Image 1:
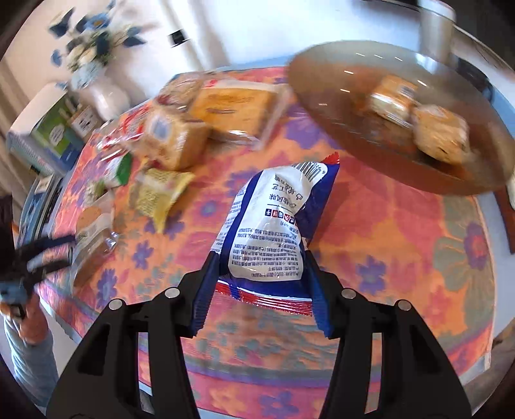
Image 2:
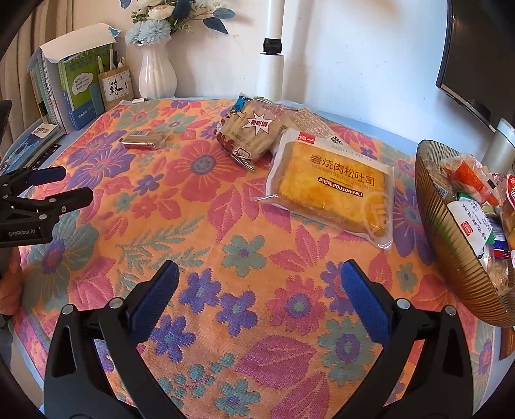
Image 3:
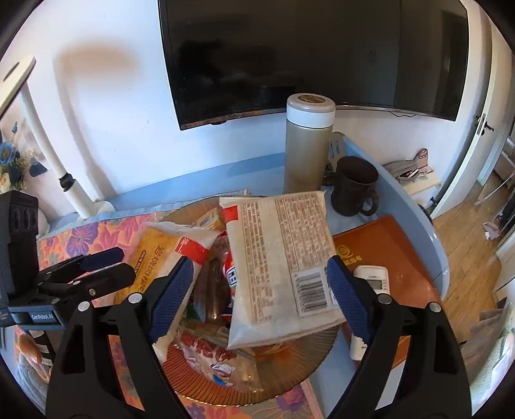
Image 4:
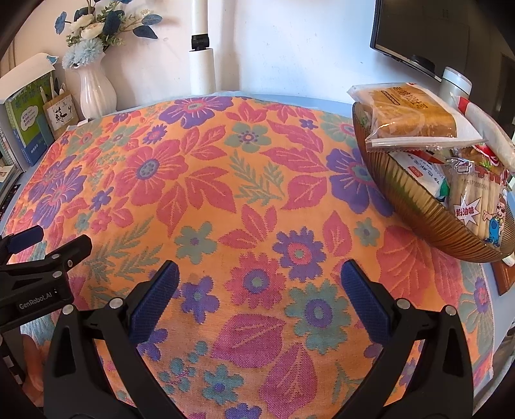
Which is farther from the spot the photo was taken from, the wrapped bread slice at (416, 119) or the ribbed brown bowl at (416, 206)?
ribbed brown bowl
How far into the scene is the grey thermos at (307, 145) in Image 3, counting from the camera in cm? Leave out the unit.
26.8
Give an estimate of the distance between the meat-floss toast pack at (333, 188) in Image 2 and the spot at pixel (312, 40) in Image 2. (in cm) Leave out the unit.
33.2
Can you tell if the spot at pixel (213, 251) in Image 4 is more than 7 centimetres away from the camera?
Yes.
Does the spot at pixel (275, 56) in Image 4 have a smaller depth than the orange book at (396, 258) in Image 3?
No.
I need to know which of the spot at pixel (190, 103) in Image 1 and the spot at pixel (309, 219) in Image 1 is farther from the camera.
spot at pixel (190, 103) in Image 1
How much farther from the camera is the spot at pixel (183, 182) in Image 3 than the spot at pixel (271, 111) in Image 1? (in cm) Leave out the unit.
23.4
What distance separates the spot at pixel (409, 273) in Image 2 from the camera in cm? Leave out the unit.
13.3
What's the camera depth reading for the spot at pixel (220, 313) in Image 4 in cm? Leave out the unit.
11.3
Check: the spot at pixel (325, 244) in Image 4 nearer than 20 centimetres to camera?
Yes.
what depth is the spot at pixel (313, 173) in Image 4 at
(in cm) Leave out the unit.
20.3
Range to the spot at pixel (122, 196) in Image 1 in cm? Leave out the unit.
23.6
